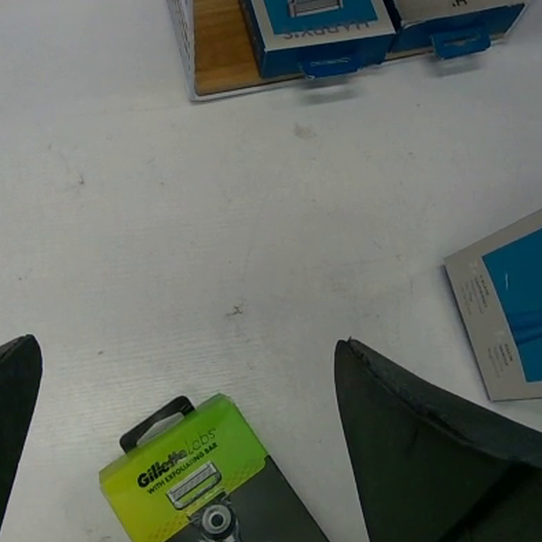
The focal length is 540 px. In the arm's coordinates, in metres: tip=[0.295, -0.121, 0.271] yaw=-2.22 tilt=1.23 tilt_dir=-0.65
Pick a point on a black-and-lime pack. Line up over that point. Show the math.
Black-and-lime pack: pixel (227, 539)
Going straight down, the gripper lands at: (197, 422)
Error right in the picture ≈ 0.019 m
Error up in the picture ≈ -0.068 m
Picture right, in the arm's axes = (cos(yaw), sin(yaw)) = (cos(-2.22), sin(-2.22)) = (-0.605, -0.797)
Picture up, in the arm's axes = (-sin(yaw), cos(yaw)) = (0.797, -0.605)
Move = error right × picture right + error up × picture up = 0.019 × (-0.605, -0.797) + (-0.068) × (0.797, -0.605) = (-0.066, 0.026) m
Goal = tip + move = (0.295, -0.121) + (-0.066, 0.026) = (0.229, -0.095) m
Distance to move = √((-0.066)² + 0.026²) = 0.071 m
Lined up before moving (within 0.02 m)? 0.071 ≥ 0.02, so no
